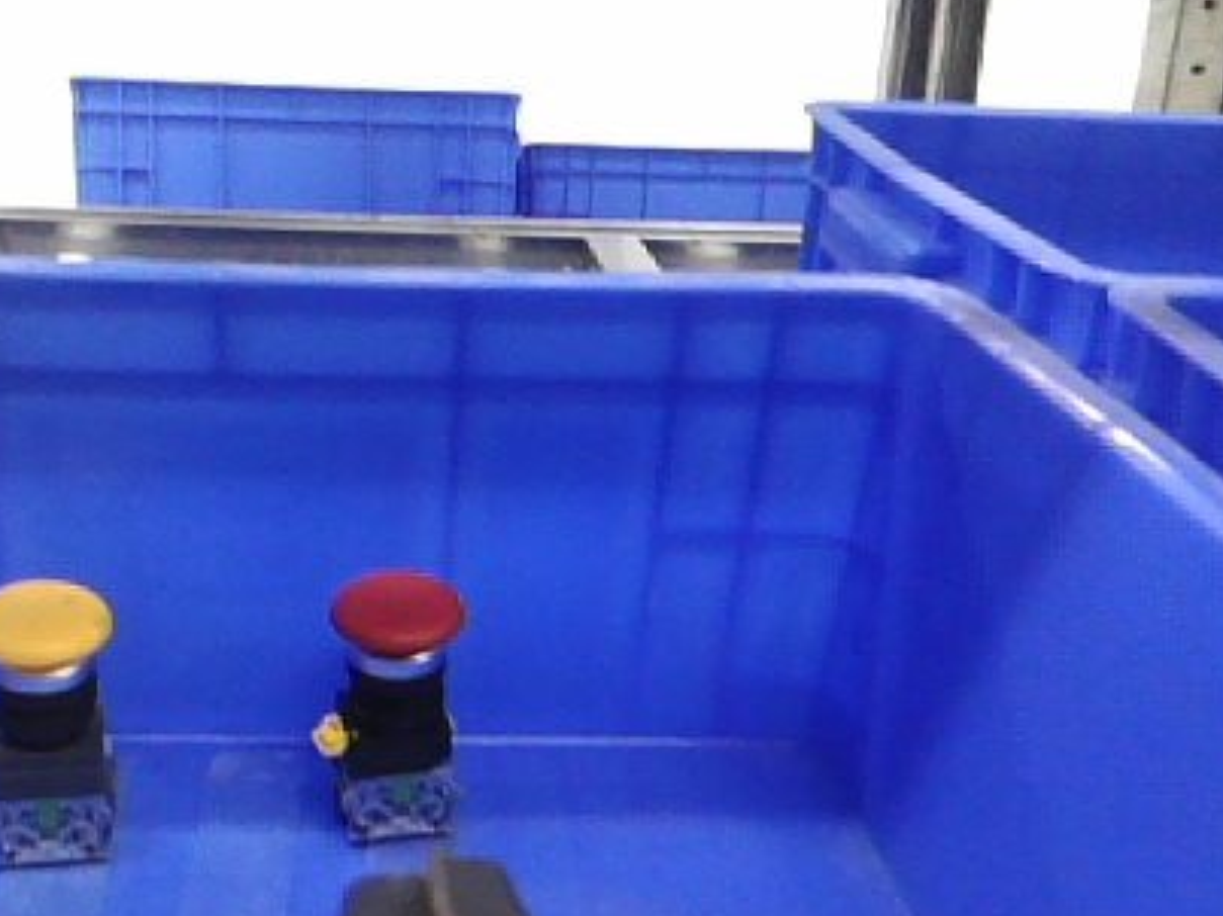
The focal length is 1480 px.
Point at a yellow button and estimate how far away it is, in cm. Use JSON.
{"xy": [34, 623], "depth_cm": 39.0}
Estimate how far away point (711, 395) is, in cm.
42.6
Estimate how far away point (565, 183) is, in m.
1.335
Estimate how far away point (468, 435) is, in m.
0.429
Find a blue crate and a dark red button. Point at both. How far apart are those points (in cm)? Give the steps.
Blue crate: at (918, 759), depth ≈ 40.6 cm
Dark red button: at (399, 614), depth ≈ 40.7 cm
Gap in the image plane ≈ 14.7 cm
Depth gap = 40.7 - 40.6 = 0.1 cm
Total distance = √(gap in the image plane² + depth gap²) = √(14.7² + 0.1²) = 14.7 cm
